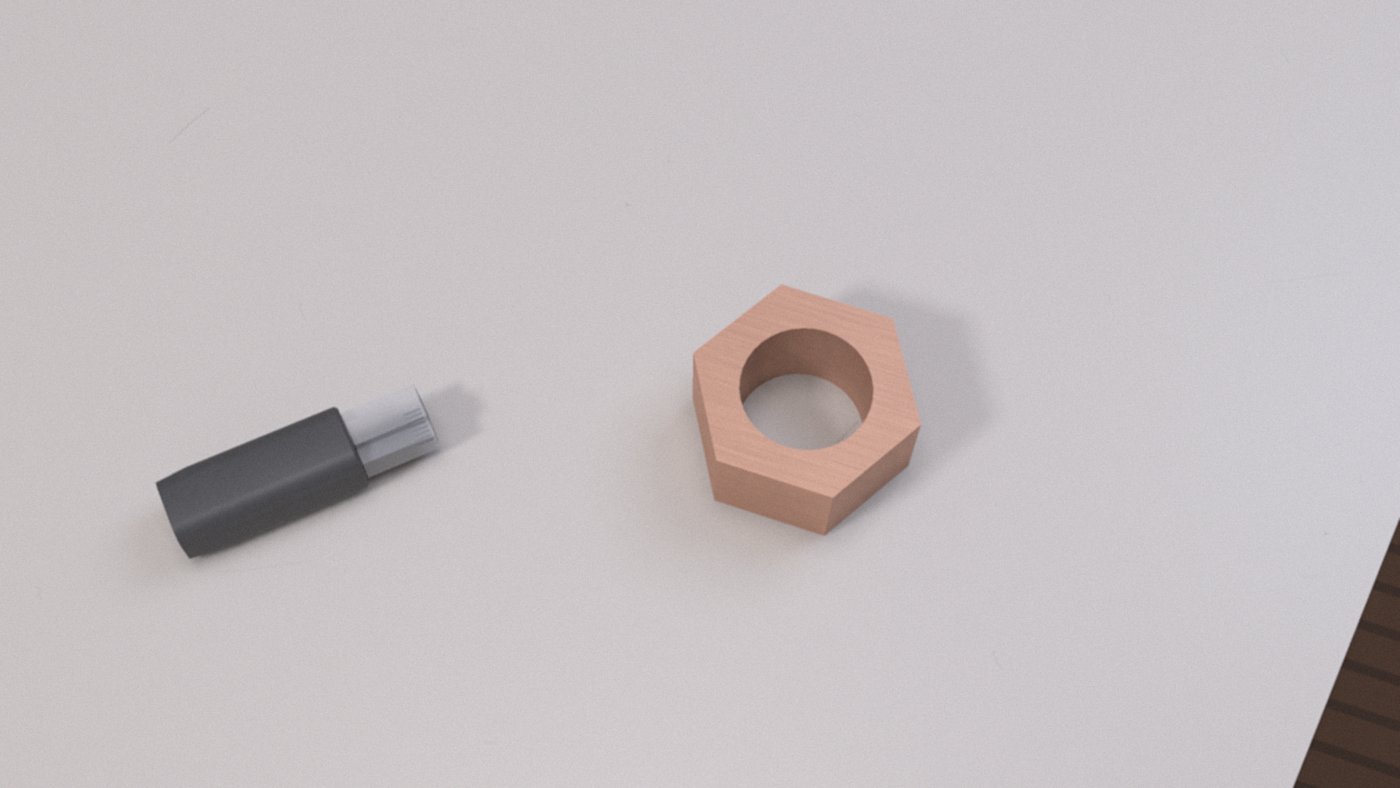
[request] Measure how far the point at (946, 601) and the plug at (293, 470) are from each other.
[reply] 12.4 cm.
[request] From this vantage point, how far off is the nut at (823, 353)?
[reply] 35.5 cm.
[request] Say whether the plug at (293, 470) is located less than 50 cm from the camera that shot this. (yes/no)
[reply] Yes.
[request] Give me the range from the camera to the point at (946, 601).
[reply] 34.6 cm.
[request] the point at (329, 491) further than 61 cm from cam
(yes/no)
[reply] No.
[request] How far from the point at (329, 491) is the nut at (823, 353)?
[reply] 9.7 cm.
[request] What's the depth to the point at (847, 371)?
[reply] 35.5 cm.
